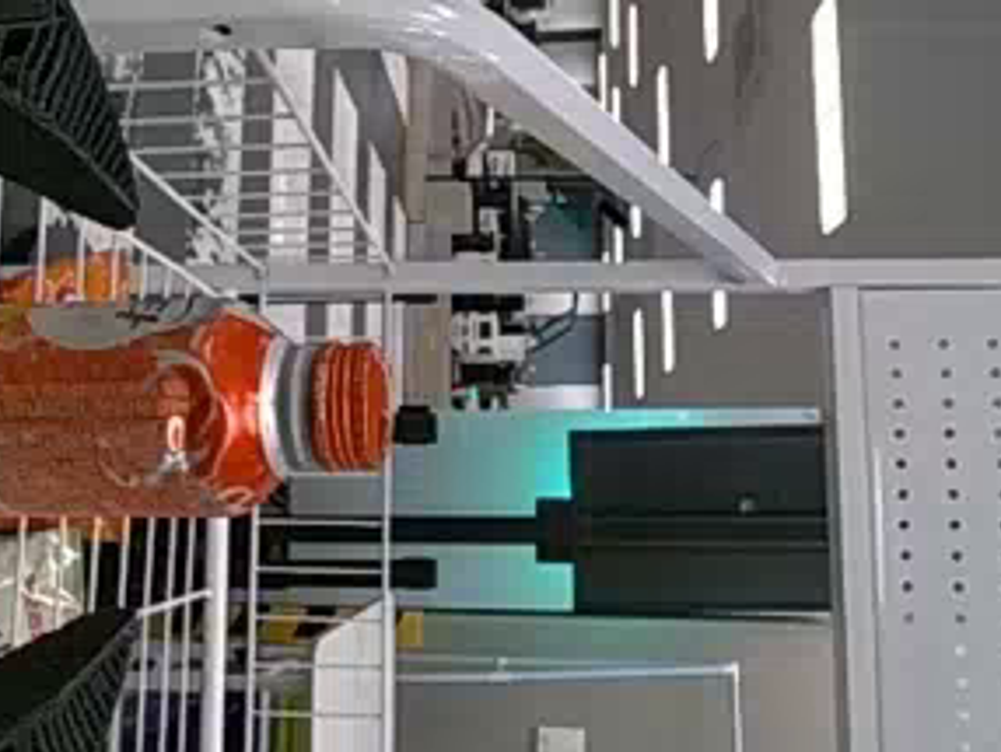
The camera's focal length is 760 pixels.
the orange bottle located at (134, 410) z distance from camera ... 19.8 centimetres
estimated 3D distance, the orange cap located at (351, 382) to the orange bottle located at (134, 410) ... 5.7 centimetres
the orange cap depth ... 21.0 centimetres
